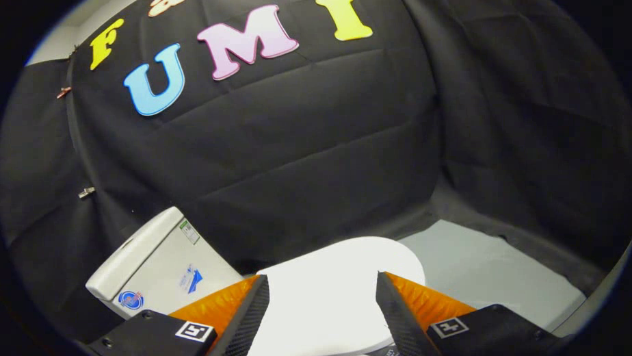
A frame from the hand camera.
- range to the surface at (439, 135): 98.6 centimeters.
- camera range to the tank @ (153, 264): 32.2 centimeters.
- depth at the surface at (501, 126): 64.9 centimeters.
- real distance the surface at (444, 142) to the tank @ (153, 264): 127.1 centimeters.
